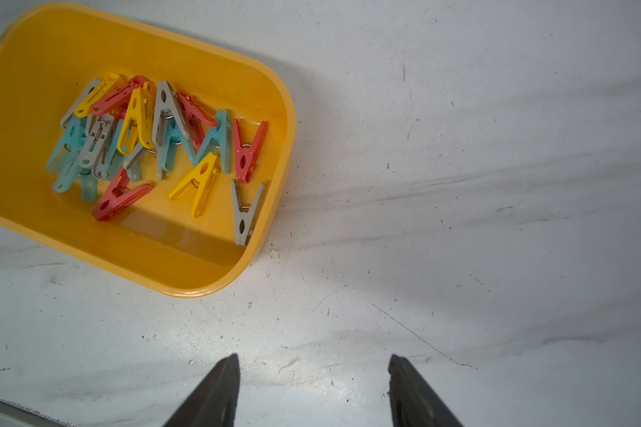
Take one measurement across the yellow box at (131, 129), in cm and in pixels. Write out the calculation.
Physical span ≈ 16.6 cm
Endpoints: (83, 259), (168, 31)
Apparent span = √((168 - 83)² + (259 - 31)²) = 243 px
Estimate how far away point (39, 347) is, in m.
0.238
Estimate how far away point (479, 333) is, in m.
0.216
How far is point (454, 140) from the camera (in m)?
0.234
